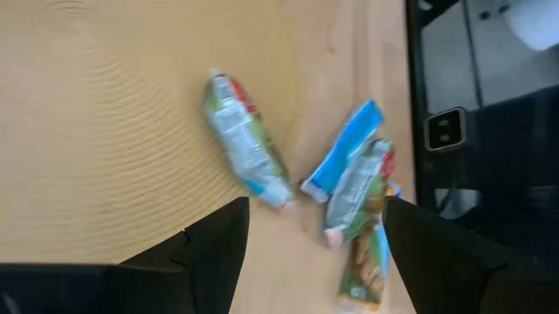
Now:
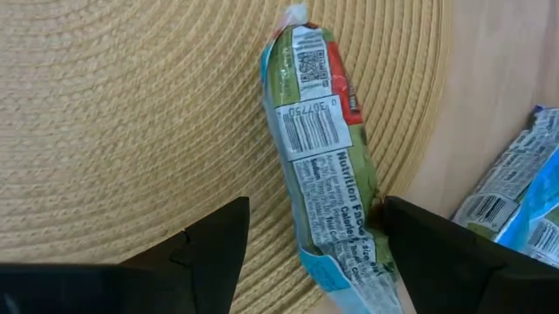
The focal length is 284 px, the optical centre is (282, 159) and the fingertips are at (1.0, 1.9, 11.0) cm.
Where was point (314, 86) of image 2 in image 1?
[228, 100]
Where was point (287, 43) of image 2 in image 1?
[214, 85]
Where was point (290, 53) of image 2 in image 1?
[215, 88]
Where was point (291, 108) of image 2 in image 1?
[221, 112]
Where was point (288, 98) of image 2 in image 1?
[219, 108]
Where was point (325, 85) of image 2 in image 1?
[233, 98]
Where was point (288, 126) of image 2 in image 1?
[220, 120]
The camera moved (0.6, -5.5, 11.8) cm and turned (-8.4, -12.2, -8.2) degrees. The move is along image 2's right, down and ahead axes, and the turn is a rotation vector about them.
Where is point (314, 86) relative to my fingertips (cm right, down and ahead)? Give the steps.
Match in image 1: (228, 100)
Lens distortion: small
Without the rotation = (228, 100) rotated by (8.4, 12.2, 8.2) degrees = (300, 53)
Parallax in y = 53 - 86 = -33 px
Pixels from centre = 53 - 159 = -106 px
Depth = (focal length · move down - pixels from centre · move ahead) / parallax = (284 · (-5.5) - (-106) · 11.8) / (-33) = (-1562 - (-1250.8)) / (-33) = -311.2 / (-33) = 9.4 cm
Right of the camera = (x - centre x) · depth / focal length = (314 - 282) · 9.4 / 284 = 1.1 cm
Down from the camera = (y - centre y) · depth / focal length = (86 - 159) · 9.4 / 284 = -2.4 cm
Offset = (right, down, depth) - fingertips = (1.1, -2.4, 9.4) - (1.0, 1.9, 11.0) = (0.1, -4.3, -1.6) cm
Between the fingers? no
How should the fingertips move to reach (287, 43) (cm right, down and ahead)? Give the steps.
Match in image 1: (214, 85)
Lens distortion: small
Without the rotation = (214, 85) rotated by (8.4, 12.2, 8.2) degrees = (288, 36)
Parallax in y = 36 - 43 = -7 px, too small to triangulate
Estimated depth ≈ 9.6 cm
Right of the camera = (x - centre x) · depth / focal length = (287 - 282) · 9.6 / 284 = 0.2 cm
Down from the camera = (y - centre y) · depth / focal length = (43 - 159) · 9.6 / 284 = -3.9 cm
Offset = (right, down, depth) - fingertips = (0.2, -3.9, 9.6) - (1.0, 1.9, 11.0) = (-0.8, -5.8, -1.4) cm
Between the fingers? no
